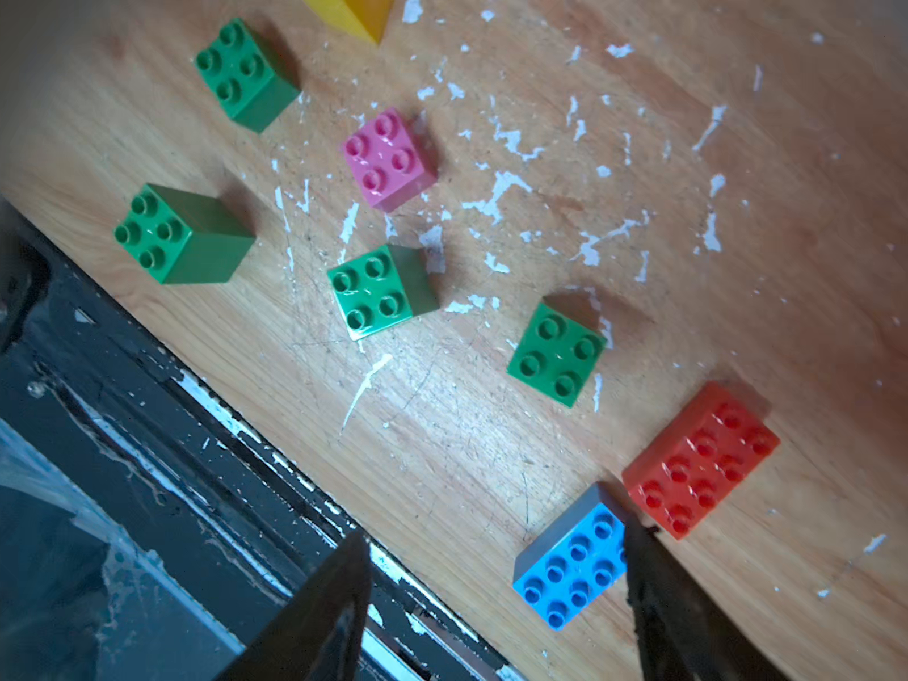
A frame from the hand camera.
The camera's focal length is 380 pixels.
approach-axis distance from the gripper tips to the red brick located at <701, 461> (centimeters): 6.8
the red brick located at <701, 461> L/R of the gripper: right
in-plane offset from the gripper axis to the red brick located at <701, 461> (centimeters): right: 9.0, down: 3.6
